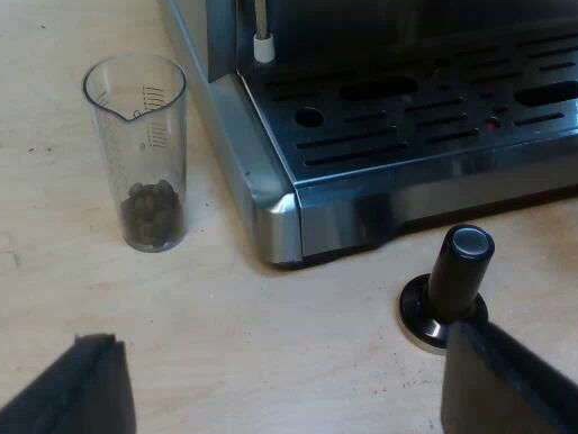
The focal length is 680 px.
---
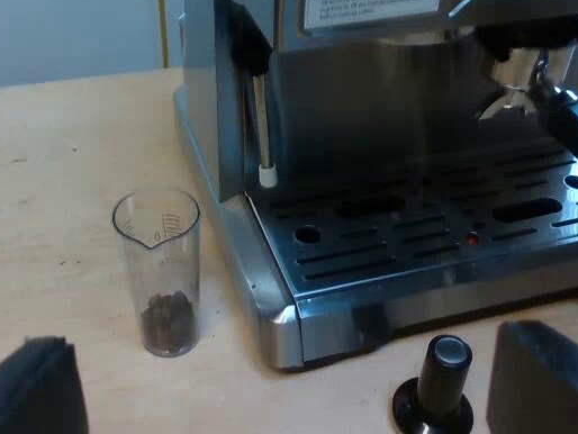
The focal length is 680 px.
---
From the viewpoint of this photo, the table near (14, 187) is 23.4 inches away.
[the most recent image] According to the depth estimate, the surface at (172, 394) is 17.4 inches from the camera.
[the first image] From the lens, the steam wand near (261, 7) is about 15.8 inches away.
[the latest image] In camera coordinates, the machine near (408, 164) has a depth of 21.6 inches.
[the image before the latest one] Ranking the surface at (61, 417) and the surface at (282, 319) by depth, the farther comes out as the surface at (282, 319).
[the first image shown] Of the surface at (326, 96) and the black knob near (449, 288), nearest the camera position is the black knob near (449, 288).
